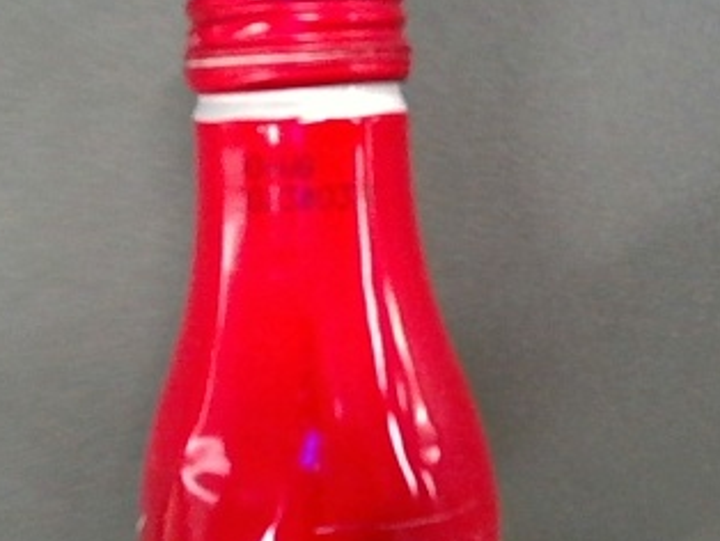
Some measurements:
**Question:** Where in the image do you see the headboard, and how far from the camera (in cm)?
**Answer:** I don't see the headboard anywhere in the frame.

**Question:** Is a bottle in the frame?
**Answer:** yes

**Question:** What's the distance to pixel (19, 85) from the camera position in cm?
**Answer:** 13.5 cm

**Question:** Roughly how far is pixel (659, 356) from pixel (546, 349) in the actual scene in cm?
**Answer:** 1.9 cm

